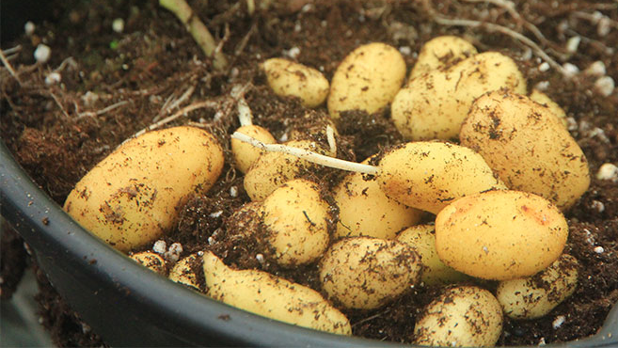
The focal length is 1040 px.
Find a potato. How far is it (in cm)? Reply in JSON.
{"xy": [145, 184], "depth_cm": 43.4}
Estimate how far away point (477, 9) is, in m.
0.57
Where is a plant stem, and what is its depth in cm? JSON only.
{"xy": [191, 23], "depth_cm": 53.3}
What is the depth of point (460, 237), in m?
0.40
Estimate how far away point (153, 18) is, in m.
0.55
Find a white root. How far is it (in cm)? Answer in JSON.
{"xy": [308, 155], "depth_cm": 43.3}
